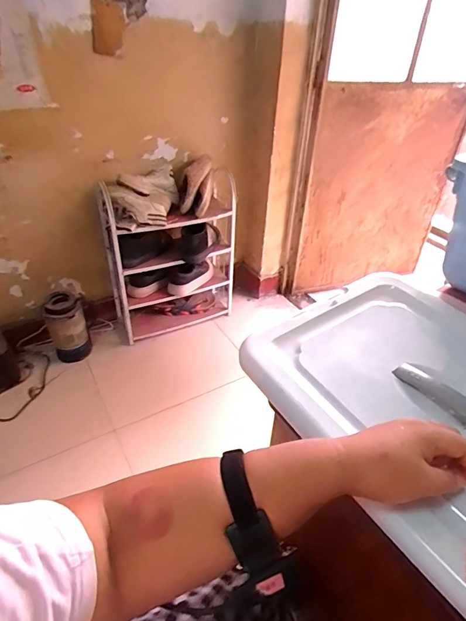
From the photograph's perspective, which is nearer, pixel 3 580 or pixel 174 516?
pixel 3 580

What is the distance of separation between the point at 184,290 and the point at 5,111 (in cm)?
82.3

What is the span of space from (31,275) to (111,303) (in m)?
0.328

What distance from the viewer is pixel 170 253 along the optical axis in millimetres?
1461

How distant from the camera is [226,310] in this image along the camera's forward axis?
69.03 inches

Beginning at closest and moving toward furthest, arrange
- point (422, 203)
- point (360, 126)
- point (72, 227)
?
point (72, 227), point (360, 126), point (422, 203)

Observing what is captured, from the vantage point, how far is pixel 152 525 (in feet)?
1.006

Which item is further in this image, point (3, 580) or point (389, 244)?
point (389, 244)

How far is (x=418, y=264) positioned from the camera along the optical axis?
2.080 m

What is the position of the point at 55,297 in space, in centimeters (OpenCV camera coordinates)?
(-66.3, -4.7, 143.3)

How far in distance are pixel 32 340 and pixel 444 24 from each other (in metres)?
2.009

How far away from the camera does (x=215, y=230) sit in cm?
160.1

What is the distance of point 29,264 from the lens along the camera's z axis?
1419 mm

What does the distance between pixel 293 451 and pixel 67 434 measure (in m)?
1.205

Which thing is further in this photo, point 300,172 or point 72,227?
point 300,172

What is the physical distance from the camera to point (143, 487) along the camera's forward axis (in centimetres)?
32.5

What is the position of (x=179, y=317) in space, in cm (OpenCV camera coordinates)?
(-23.7, 3.2, 170.0)

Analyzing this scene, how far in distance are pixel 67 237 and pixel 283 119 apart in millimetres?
946

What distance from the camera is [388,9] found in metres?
1.461

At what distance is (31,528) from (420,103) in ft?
6.268

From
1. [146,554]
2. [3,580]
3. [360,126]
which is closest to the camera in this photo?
[3,580]

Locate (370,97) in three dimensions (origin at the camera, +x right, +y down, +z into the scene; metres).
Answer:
(0.538, -0.833, 1.498)

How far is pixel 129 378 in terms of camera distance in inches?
58.29
